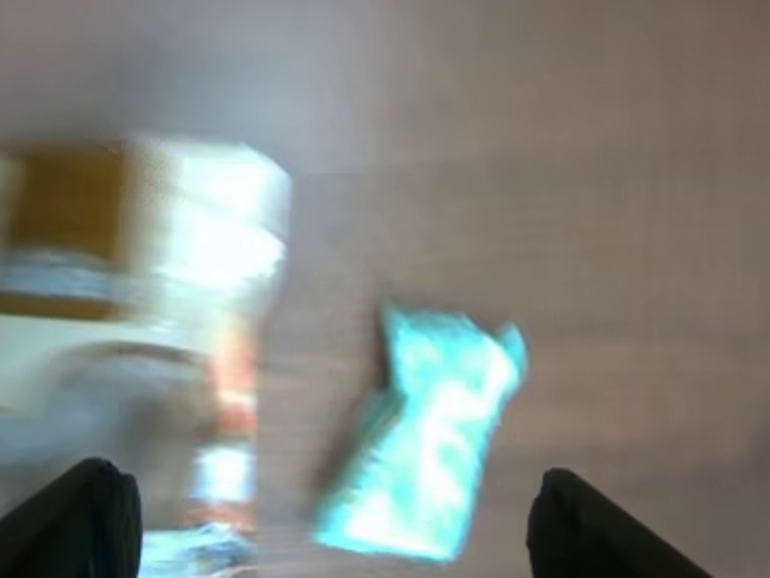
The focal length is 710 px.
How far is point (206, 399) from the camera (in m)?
0.28
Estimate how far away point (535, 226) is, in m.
0.38
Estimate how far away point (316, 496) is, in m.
0.36
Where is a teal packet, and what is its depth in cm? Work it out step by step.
Position in the image: (396, 509)
Edges: (385, 553), (462, 314)
Apparent span = √((462 − 385)² + (553 − 314)²) = 251 px
Actual span ≈ 12.4 cm
Depth = focal length × actual span / apparent span = 710 × 12.4 / 251 = 35.1 cm
